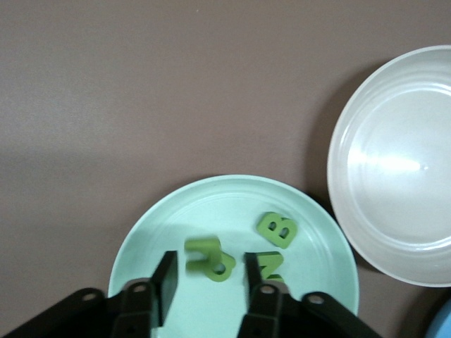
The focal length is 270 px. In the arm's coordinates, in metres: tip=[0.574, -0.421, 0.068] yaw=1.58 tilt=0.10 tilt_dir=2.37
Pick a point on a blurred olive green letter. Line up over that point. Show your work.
Blurred olive green letter: pixel (209, 257)
Going straight down, the gripper lands at: (210, 245)
Gap right in the picture ≈ 0.000 m
Gap up in the picture ≈ -0.010 m
Picture right, in the arm's axes = (cos(yaw), sin(yaw)) = (cos(1.58), sin(1.58)) = (-0.009, 1.000)
Picture up, in the arm's axes = (-sin(yaw), cos(yaw)) = (-1.000, -0.009)
Move = gap right × picture right + gap up × picture up = 0.000 × (-0.009, 1.000) + (-0.010) × (-1.000, -0.009) = (0.010, 0.000) m
Target = tip + move = (0.574, -0.421) + (0.010, 0.000) = (0.584, -0.421) m
Distance to move = √(0.010² + 0.000²) = 0.010 m
Already lined up (within 0.02 m)? 0.010 < 0.02, so yes
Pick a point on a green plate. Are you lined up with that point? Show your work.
Green plate: pixel (176, 225)
Going straight down, the gripper lands at: (210, 245)
Gap right in the picture ≈ -0.027 m
Gap up in the picture ≈ 0.017 m
Picture right, in the arm's axes = (cos(yaw), sin(yaw)) = (cos(1.58), sin(1.58)) = (-0.009, 1.000)
Picture up, in the arm's axes = (-sin(yaw), cos(yaw)) = (-1.000, -0.009)
Move = gap right × picture right + gap up × picture up = -0.027 × (-0.009, 1.000) + 0.017 × (-1.000, -0.009) = (-0.017, -0.027) m
Target = tip + move = (0.574, -0.421) + (-0.017, -0.027) = (0.557, -0.448) m
Distance to move = √((-0.017)² + (-0.027)²) = 0.032 m
Lined up (within 0.02 m)? 0.032 ≥ 0.02, so no
